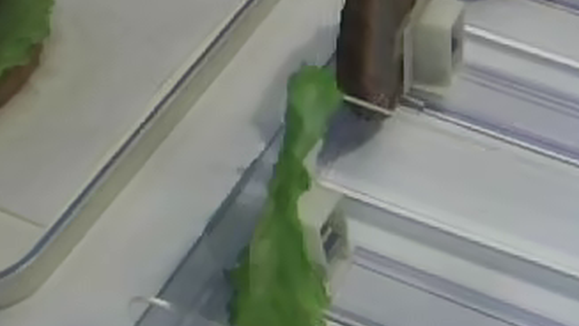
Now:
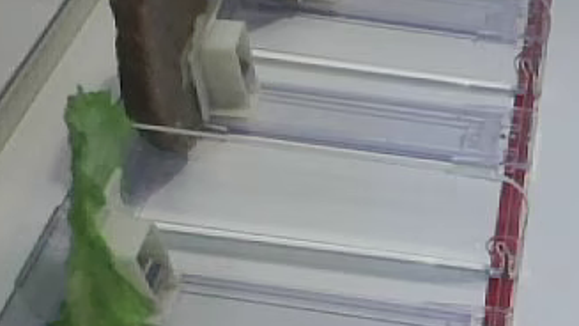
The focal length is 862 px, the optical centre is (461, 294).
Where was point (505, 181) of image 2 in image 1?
out of view
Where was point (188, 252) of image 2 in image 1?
[365, 223]
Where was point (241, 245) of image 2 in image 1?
[416, 227]
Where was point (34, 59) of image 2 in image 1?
out of view
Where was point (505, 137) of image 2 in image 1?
out of view
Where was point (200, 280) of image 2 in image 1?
[372, 256]
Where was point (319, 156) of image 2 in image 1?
[508, 149]
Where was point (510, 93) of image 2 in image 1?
out of view
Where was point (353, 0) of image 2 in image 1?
out of view
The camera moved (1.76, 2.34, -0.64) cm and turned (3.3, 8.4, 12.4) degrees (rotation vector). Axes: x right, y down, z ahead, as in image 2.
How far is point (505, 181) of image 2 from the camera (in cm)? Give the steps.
Match in image 1: out of view, so can't triangulate
Estimated depth ≈ 39.4 cm
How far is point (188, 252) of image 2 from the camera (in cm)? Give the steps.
Match in image 1: (365, 223)
Lens distortion: small
Corrected for the turn = (365, 223) rotated by (-3.3, -8.4, -12.4) degrees = (227, 308)
Parallax in y = 308 − 252 = 56 px
Pixels from centre = 308 − 294 = 14 px
Depth = (focal length × move down − pixels from centre × move ahead) / parallax = (862 × 2.34 − 14 × (-0.64)) / 56 = (2017.08 − (-8.96)) / 56 = 2026.04 / 56 = 36.2 cm
